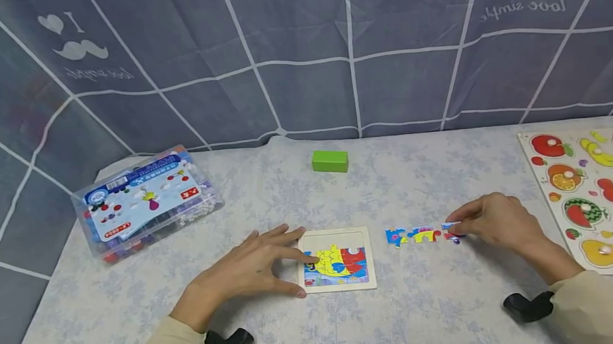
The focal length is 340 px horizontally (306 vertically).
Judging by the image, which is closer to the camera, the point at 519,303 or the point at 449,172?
the point at 519,303

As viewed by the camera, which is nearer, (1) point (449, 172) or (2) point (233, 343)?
(2) point (233, 343)

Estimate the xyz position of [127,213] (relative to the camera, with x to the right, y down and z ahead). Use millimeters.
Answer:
(-283, 75, 555)

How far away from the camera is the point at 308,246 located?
51.6cm

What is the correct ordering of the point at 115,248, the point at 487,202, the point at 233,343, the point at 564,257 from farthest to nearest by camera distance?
the point at 115,248
the point at 487,202
the point at 233,343
the point at 564,257

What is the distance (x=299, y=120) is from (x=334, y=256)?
30.2 centimetres

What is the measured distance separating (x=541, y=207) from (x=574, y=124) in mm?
218

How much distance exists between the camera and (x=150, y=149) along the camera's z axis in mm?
730

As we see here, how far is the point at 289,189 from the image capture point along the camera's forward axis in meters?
0.602

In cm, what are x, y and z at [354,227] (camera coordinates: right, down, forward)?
(7.4, 9.7, 52.8)

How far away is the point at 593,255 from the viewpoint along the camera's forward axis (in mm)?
440

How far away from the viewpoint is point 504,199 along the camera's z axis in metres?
0.430

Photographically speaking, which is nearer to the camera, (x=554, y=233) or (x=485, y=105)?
(x=554, y=233)

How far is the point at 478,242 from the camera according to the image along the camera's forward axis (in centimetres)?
48.5

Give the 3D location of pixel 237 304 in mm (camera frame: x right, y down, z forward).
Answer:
(-96, 204, 465)

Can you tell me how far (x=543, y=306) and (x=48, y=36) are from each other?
2.474ft

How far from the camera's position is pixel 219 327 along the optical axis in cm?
44.5

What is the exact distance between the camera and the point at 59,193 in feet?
1.861

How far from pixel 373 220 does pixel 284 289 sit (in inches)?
7.23

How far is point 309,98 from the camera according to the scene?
24.11 inches

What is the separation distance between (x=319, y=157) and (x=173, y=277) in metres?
0.318

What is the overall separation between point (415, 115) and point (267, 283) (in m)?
0.426

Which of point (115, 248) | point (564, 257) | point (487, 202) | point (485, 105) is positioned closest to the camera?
point (564, 257)
